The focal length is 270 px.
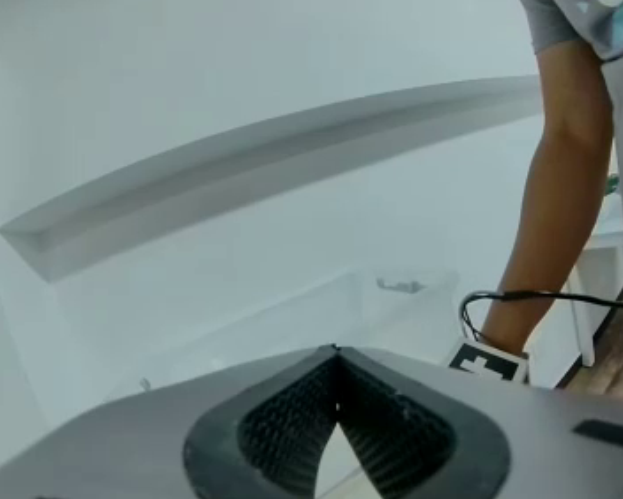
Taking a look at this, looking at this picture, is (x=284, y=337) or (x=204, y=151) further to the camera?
(x=284, y=337)

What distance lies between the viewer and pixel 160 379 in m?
0.581

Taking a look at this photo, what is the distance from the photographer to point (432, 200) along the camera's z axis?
2.670 ft

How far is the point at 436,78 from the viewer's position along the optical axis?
0.658 meters

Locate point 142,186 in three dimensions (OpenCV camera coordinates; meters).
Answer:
(-0.467, -0.160, 0.664)

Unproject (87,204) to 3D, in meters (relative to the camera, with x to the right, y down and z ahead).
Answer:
(-0.601, -0.102, 0.605)

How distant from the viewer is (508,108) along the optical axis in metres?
0.911

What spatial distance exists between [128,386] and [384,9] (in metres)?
1.219

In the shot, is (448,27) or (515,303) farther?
(448,27)

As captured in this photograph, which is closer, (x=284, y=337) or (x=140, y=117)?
(x=140, y=117)

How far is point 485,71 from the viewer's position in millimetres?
705

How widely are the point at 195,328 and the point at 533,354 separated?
1.214 meters

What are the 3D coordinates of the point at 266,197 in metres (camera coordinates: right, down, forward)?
(-0.126, -0.143, 0.727)

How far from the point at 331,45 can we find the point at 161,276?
771 millimetres

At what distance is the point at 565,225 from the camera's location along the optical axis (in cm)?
21.0

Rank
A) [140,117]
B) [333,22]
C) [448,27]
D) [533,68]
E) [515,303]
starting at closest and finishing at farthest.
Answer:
[515,303] → [140,117] → [333,22] → [448,27] → [533,68]

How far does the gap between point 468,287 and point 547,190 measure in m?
0.684

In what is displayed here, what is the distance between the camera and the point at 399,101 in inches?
28.69

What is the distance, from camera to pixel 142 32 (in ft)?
1.692

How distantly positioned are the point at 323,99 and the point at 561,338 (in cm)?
135.9

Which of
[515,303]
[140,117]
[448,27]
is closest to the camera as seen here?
[515,303]

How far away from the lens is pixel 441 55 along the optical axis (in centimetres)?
66.6

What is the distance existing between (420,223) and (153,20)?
39.21 inches
